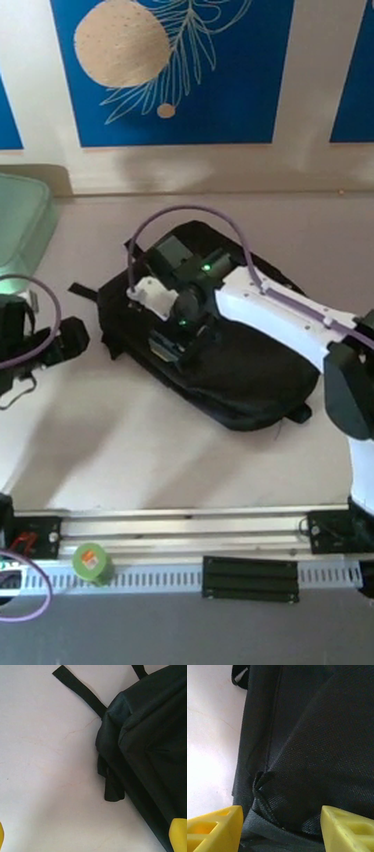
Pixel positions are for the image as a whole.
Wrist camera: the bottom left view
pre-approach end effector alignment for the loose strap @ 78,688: left by 1.0 cm, up by 6.9 cm
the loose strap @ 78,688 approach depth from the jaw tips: 20.8 cm
